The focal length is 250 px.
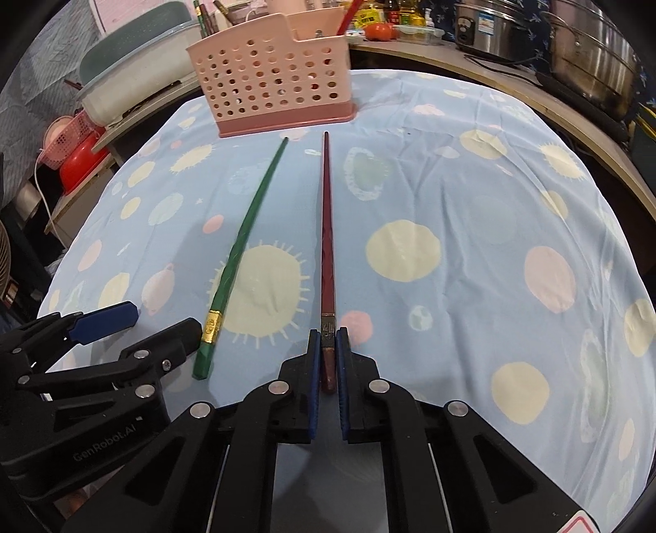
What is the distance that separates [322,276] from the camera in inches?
5.79

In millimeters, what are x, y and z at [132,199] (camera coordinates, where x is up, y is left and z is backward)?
(101, 260, -249)

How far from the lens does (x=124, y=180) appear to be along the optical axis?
28.8 centimetres

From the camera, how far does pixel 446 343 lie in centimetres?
11.8

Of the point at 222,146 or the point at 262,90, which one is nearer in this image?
the point at 262,90

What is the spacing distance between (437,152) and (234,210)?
0.19 meters

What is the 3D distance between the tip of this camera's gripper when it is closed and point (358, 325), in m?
0.02

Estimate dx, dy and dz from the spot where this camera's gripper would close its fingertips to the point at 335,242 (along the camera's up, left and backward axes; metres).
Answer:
(0.058, -0.002, -0.033)

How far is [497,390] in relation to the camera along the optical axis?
0.323 ft

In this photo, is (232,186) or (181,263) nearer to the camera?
(181,263)

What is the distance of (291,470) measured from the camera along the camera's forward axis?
0.308 feet

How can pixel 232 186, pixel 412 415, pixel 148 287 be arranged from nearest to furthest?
pixel 412 415, pixel 148 287, pixel 232 186

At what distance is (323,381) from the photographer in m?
0.11

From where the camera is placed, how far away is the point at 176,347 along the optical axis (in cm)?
10.5

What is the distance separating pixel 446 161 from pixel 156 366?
0.25 m

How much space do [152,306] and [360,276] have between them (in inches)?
5.91

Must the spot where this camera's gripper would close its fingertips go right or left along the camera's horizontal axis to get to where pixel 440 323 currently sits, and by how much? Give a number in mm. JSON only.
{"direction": "right", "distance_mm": 57}

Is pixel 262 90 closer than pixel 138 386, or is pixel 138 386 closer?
pixel 138 386

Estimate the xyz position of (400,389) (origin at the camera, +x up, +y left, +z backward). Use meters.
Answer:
(-0.036, -0.023, -0.074)

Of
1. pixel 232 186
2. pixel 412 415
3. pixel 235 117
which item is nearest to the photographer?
pixel 412 415

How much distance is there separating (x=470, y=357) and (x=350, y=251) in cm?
9.4

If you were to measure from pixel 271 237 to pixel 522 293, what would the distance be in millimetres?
169

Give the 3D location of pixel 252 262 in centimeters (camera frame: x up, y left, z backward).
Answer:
(0.9, 5.1, -16.2)

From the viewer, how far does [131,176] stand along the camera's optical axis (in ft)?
0.94

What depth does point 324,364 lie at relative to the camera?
0.369 feet

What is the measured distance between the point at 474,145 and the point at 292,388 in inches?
10.05

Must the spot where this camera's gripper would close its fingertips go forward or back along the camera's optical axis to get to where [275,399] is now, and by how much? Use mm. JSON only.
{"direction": "back", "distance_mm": 60}
